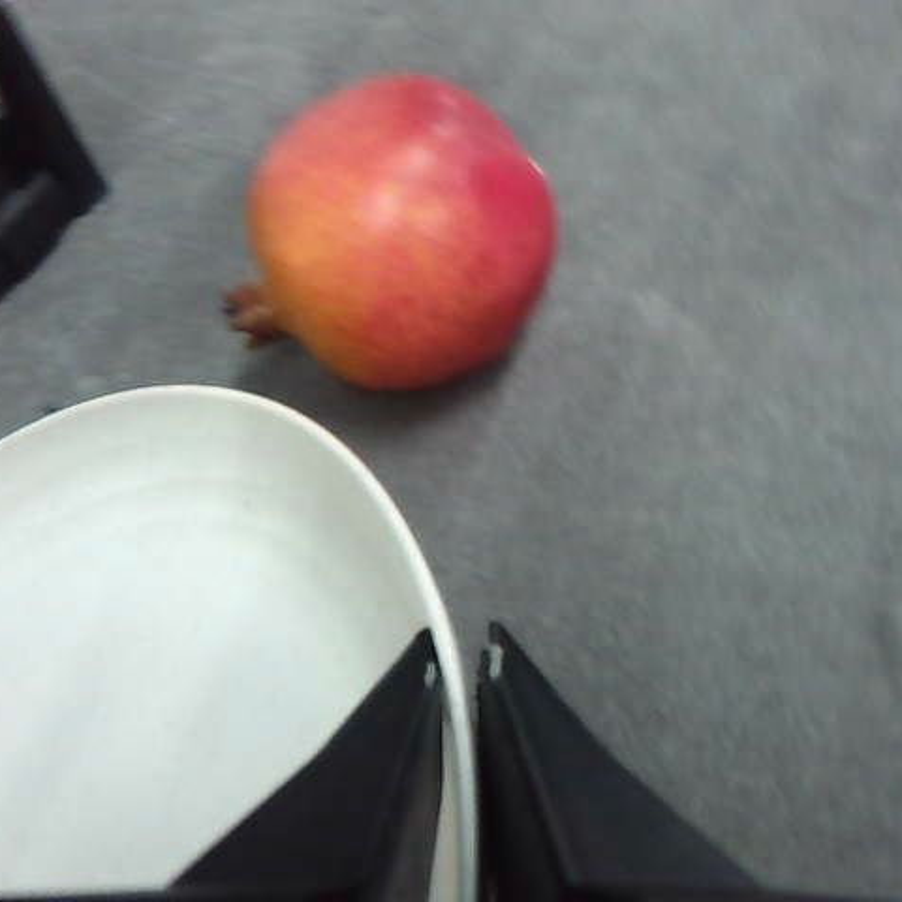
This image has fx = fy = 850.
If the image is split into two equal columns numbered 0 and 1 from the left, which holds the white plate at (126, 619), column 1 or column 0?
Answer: column 0
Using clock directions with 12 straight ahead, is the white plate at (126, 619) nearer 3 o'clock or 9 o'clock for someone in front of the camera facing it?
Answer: 3 o'clock
